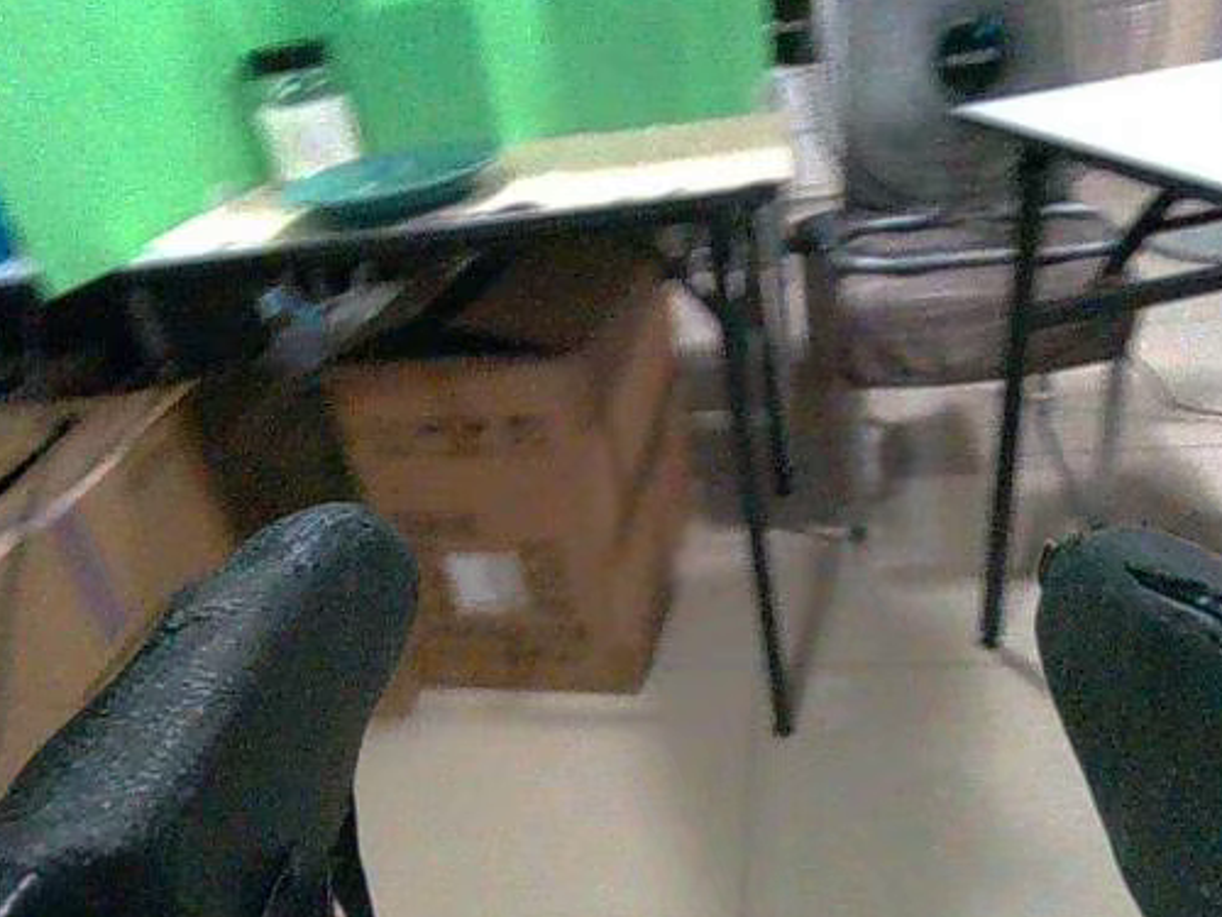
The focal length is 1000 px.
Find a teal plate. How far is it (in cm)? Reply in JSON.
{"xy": [392, 194], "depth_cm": 91.8}
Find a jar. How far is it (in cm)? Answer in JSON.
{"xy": [304, 118], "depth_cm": 113.4}
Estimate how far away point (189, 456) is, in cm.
109.4
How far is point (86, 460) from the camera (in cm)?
100.5
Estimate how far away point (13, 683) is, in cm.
87.4
